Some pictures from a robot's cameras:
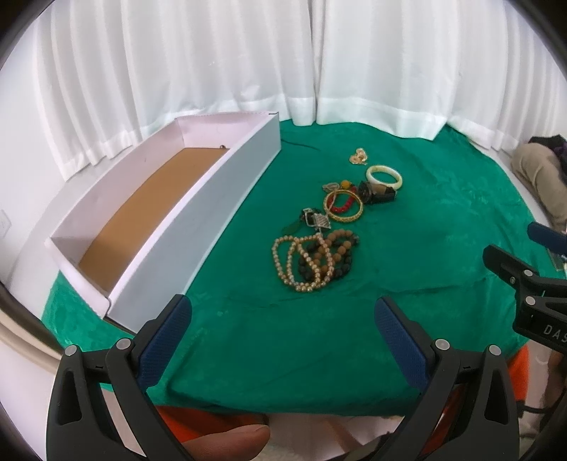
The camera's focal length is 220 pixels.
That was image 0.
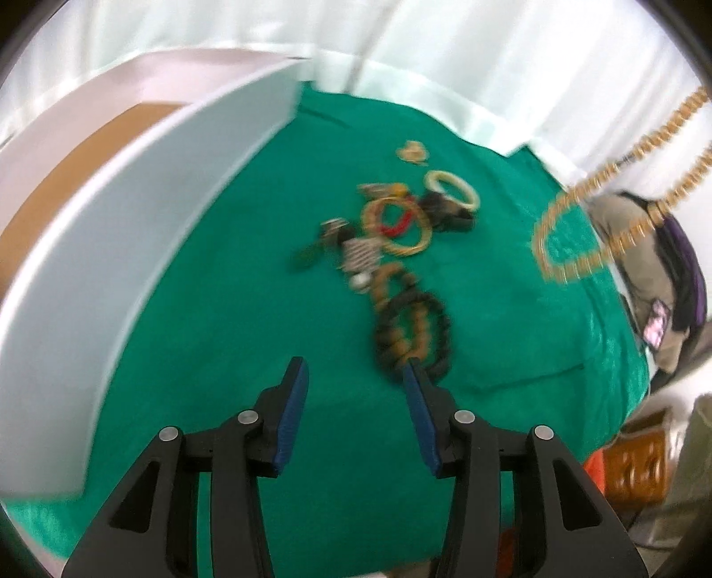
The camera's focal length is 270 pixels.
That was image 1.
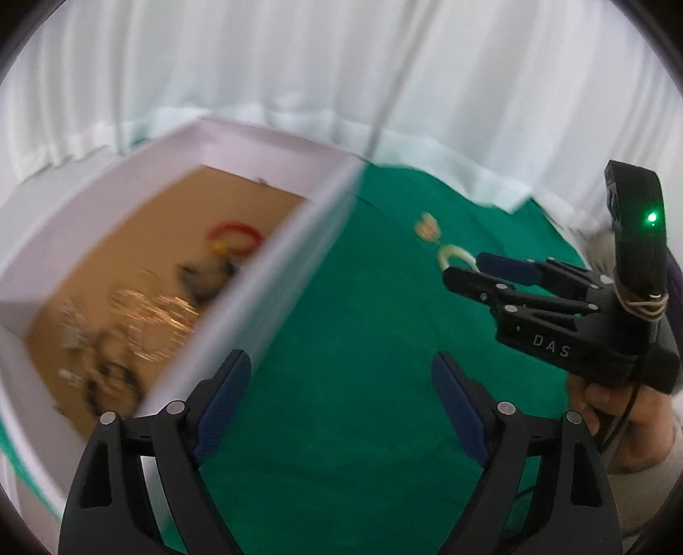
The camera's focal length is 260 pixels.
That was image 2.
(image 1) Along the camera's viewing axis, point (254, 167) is 23 cm out.
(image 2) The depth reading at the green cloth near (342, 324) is 28 cm.
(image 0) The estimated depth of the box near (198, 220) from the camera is 24 cm.
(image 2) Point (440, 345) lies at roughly 28 cm from the camera.
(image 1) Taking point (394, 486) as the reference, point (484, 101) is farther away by 28 cm.
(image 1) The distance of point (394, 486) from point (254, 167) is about 28 cm.
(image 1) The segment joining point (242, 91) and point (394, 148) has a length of 22 cm.
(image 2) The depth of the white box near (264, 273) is 18 cm.
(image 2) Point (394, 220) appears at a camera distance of 42 cm.
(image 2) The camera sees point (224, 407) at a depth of 8 cm.
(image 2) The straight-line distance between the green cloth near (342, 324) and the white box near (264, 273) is 13 cm.
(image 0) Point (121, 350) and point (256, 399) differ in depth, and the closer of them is point (121, 350).
